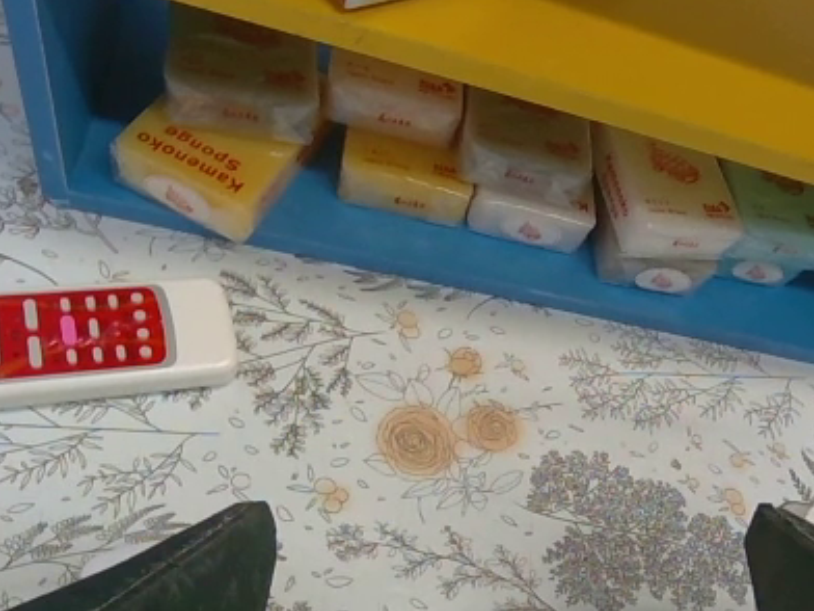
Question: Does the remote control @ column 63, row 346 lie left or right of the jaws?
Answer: Left for the remote control @ column 63, row 346.

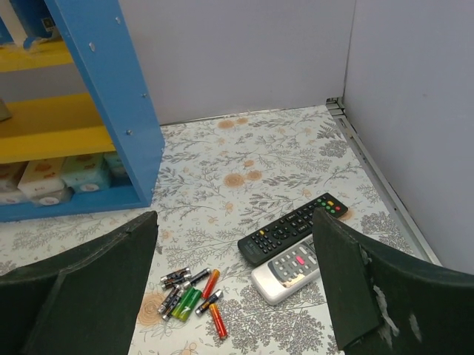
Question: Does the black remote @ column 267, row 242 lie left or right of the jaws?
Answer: Right for the black remote @ column 267, row 242.

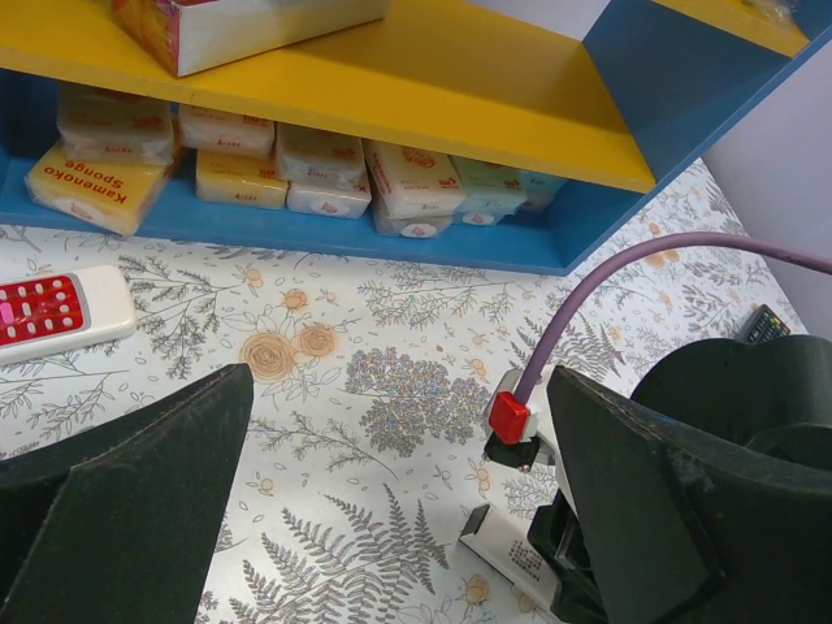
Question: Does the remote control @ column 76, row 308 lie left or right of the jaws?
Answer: Left for the remote control @ column 76, row 308.

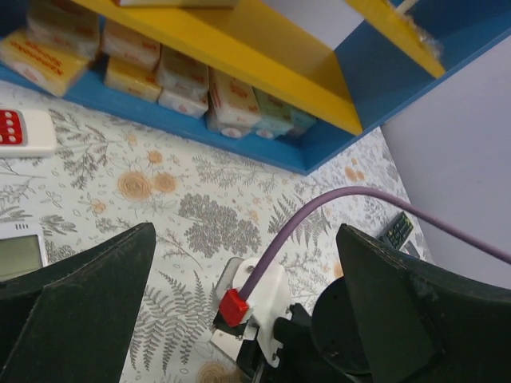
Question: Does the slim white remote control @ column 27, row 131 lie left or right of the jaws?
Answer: Left for the slim white remote control @ column 27, row 131.

